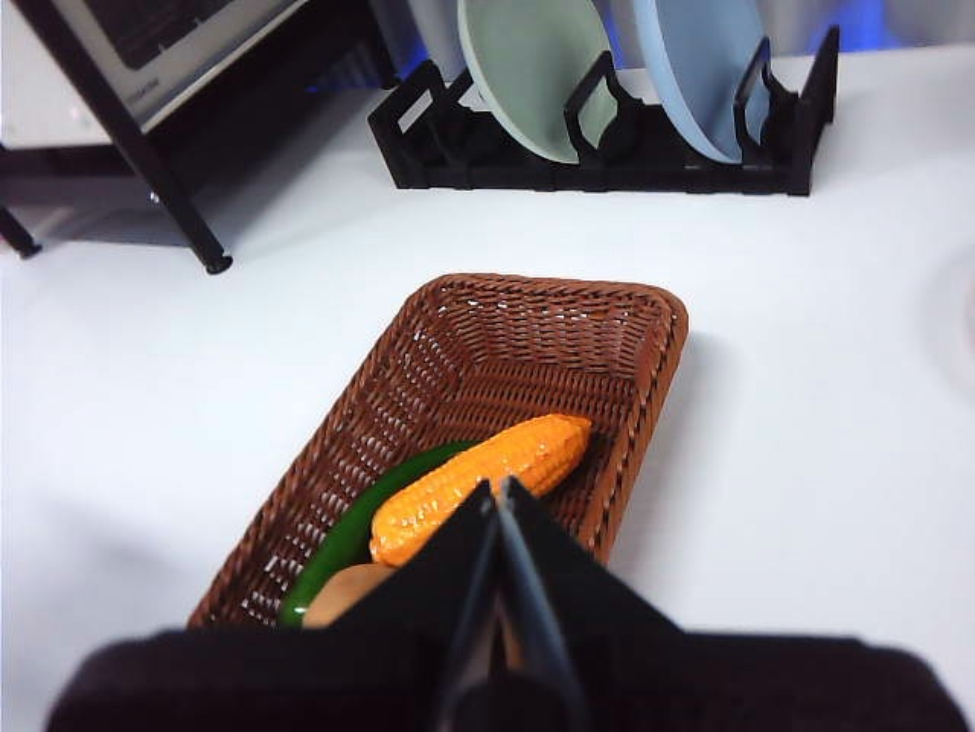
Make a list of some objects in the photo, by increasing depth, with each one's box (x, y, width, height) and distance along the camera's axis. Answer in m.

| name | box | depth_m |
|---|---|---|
| yellow corn cob | [370, 415, 221, 152] | 0.372 |
| green cucumber | [277, 441, 200, 187] | 0.373 |
| brown wicker basket | [189, 274, 500, 353] | 0.489 |
| light blue plate | [635, 0, 134, 163] | 0.545 |
| white toaster oven | [0, 0, 305, 149] | 0.604 |
| light green plate | [459, 0, 158, 163] | 0.607 |
| black metal rack | [0, 0, 398, 274] | 0.701 |
| black metal rack | [370, 27, 469, 168] | 0.712 |

